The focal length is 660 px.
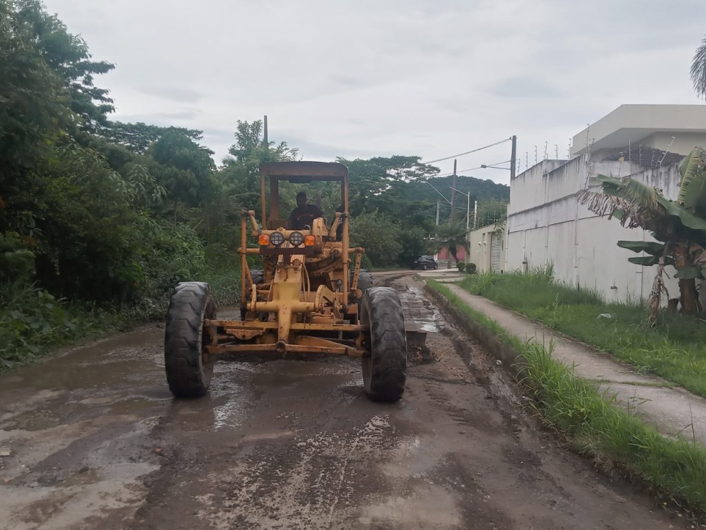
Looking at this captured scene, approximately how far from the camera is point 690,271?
833 cm

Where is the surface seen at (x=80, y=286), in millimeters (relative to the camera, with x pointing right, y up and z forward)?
(-4932, -399, 11941)

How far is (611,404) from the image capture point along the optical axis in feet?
18.4

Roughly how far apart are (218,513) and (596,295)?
36.4 ft

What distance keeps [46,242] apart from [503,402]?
25.5 feet

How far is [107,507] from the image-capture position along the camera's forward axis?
12.6 feet

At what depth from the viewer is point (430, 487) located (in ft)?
14.0

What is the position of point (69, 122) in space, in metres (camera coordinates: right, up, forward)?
(-4.26, 2.14, 9.99)

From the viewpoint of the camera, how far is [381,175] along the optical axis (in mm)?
57665

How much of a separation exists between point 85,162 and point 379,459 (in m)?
9.25

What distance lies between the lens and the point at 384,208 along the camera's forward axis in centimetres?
5542

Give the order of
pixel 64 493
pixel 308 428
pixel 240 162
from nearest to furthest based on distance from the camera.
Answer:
pixel 64 493 → pixel 308 428 → pixel 240 162

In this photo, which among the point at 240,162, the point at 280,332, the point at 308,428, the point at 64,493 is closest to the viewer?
the point at 64,493

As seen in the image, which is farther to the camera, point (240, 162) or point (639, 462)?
point (240, 162)

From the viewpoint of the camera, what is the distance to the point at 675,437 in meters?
4.67

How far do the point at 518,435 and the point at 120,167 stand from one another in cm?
1497

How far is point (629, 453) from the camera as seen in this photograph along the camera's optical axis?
4.63 m

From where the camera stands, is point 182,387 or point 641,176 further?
point 641,176

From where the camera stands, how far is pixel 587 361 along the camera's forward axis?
7.82 m

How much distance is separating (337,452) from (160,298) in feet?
33.3

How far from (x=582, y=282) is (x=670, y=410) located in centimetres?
914

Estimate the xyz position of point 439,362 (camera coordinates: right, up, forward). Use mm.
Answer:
(1174, -1319, 8903)

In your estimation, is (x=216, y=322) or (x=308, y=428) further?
(x=216, y=322)
